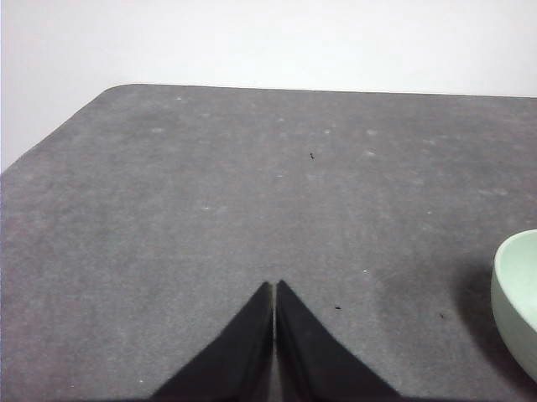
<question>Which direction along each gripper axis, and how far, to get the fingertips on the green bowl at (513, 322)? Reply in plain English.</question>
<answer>Using the gripper's own axes, the move from the fingertips to the green bowl at (513, 322) is 13.0 cm to the right, 6.5 cm down and 6.8 cm forward.</answer>
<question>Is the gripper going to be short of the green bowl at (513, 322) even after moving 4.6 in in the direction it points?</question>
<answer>No</answer>
